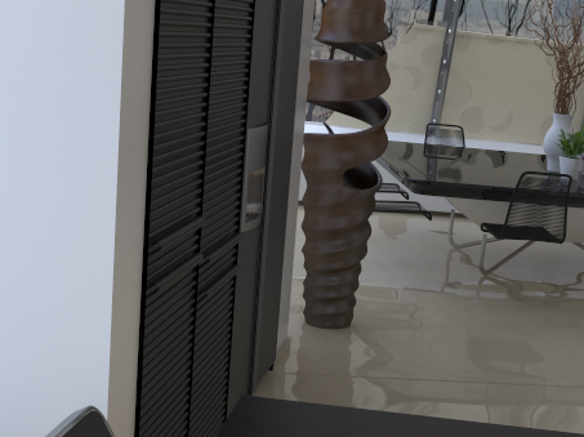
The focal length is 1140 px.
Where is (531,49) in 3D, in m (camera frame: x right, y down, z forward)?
(2.28, -1.61, 10.88)

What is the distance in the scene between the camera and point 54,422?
10.2 feet

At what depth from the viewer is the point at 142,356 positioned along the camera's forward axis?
3.31 metres

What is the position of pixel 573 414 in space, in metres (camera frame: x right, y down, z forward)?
(1.33, 0.92, 5.26)

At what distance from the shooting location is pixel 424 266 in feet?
27.8

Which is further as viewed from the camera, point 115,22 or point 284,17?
point 284,17

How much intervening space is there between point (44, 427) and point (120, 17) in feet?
3.59

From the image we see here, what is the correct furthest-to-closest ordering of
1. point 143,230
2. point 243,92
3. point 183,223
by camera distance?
point 243,92
point 183,223
point 143,230

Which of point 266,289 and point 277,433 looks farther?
point 266,289

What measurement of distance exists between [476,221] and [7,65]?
540 cm

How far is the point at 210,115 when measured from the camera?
3.88 m

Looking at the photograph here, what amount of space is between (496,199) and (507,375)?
1.96 m

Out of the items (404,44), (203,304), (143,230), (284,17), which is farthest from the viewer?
(404,44)

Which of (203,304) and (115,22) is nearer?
(115,22)

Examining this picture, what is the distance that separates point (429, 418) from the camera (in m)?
2.46

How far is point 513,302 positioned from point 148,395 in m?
4.51

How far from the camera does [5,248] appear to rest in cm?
305

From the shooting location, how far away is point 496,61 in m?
10.9

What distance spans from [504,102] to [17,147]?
28.3ft

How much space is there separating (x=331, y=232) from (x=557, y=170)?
2.96 meters

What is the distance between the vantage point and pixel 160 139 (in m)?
3.32

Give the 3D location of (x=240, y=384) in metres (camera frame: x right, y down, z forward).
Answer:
(-0.22, 0.70, 4.80)

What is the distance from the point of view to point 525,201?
296 inches
